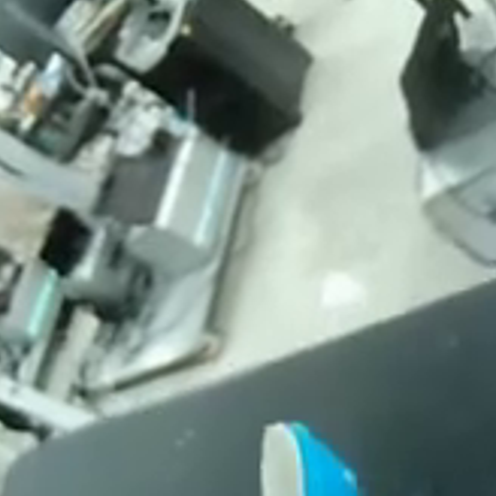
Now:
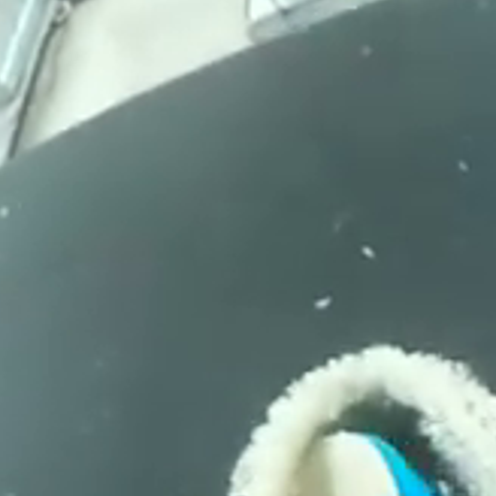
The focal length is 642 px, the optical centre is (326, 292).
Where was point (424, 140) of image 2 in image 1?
[482, 434]
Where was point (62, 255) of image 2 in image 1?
[226, 486]
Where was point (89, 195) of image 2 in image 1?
[247, 440]
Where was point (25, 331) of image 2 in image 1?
out of view
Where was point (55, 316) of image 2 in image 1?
out of view
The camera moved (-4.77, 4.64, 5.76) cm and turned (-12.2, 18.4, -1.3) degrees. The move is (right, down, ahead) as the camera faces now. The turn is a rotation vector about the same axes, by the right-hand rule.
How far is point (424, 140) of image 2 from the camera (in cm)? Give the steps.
Same point in image 1: (482, 434)
Lens distortion: too large to triangulate
Estimated depth ≈ 18.1 cm
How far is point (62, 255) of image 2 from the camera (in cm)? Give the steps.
Same point in image 1: (226, 486)
Lens distortion: too large to triangulate
Estimated depth ≈ 24.4 cm
